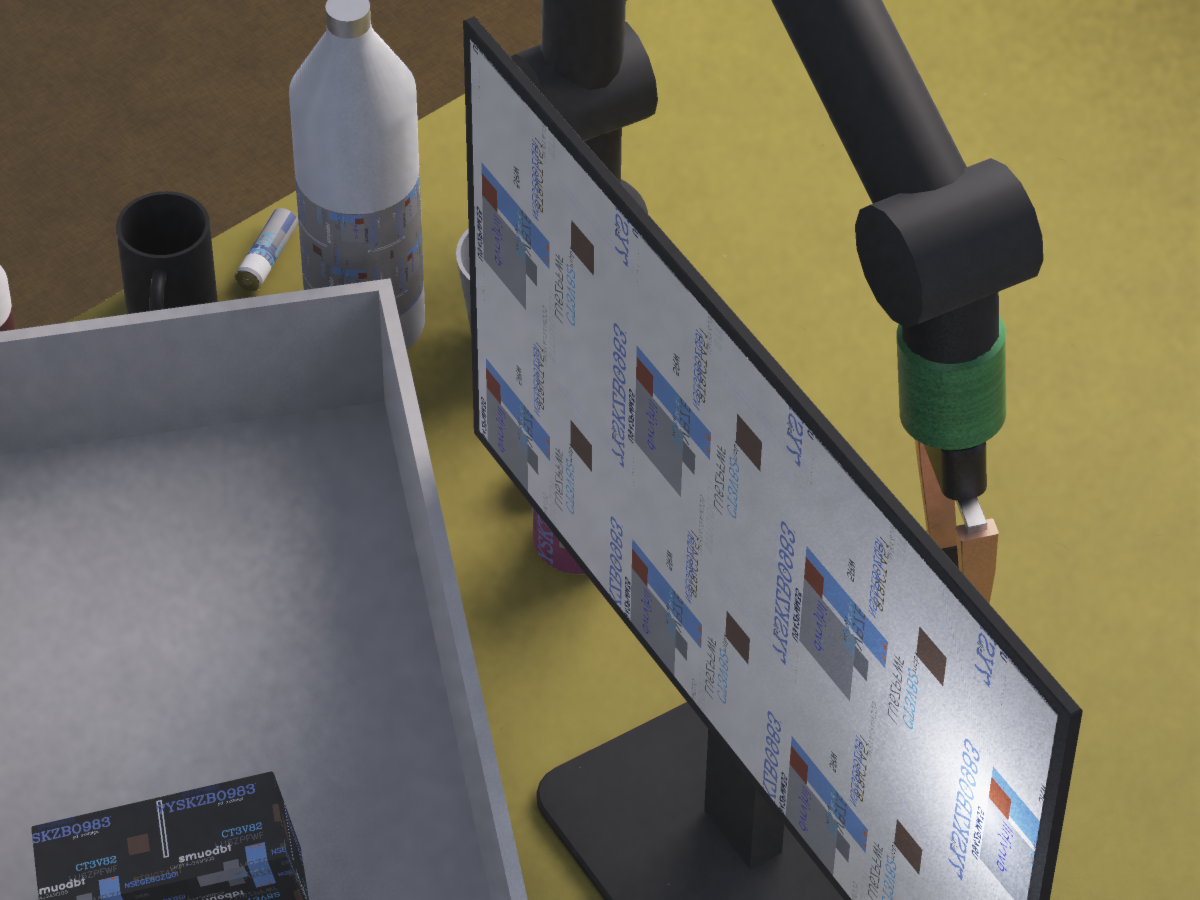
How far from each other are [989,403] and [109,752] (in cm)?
65.7

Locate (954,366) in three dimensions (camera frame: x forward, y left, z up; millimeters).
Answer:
(2241, -211, 50)

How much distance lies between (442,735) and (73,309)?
1.422 metres

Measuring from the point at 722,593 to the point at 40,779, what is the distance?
1.706ft

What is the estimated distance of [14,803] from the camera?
8.177 feet

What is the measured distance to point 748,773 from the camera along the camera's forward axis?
2.359 metres

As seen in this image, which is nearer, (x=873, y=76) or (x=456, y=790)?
(x=873, y=76)

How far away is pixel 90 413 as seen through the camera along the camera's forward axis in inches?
105.35

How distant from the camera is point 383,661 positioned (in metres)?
2.572

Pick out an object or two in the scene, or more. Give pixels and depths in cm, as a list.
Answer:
- bottle (358,164): 260.1 cm
- battery (266,249): 280.2 cm

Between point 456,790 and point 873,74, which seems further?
point 456,790

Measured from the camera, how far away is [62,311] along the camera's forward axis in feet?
12.605

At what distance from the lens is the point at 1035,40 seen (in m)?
2.987

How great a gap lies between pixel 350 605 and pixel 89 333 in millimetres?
262

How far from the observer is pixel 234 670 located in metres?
2.566

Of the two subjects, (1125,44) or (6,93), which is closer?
(1125,44)

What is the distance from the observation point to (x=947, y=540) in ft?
7.994

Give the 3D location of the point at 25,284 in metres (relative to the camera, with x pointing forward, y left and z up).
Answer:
(3.866, 0.590, 0.170)
